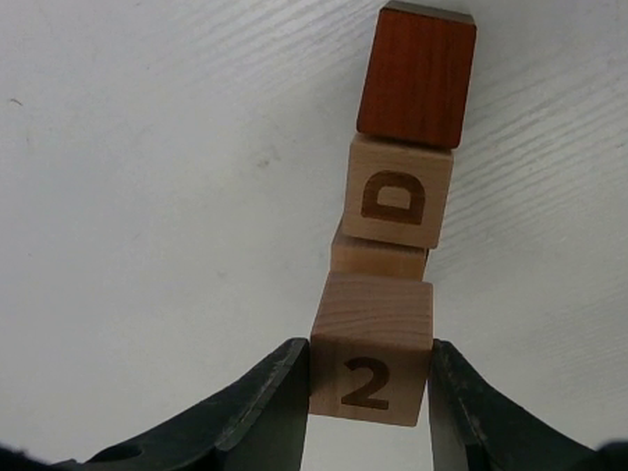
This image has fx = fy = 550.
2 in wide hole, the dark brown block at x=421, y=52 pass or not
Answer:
Yes.
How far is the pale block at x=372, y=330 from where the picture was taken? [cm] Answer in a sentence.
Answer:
The pale block at x=372, y=330 is at a depth of 14.0 cm.
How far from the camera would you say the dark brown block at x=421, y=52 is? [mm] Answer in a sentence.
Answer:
The dark brown block at x=421, y=52 is at a depth of 156 mm.
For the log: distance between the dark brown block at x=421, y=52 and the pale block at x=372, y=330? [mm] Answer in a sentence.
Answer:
distance from the dark brown block at x=421, y=52 to the pale block at x=372, y=330 is roughly 82 mm
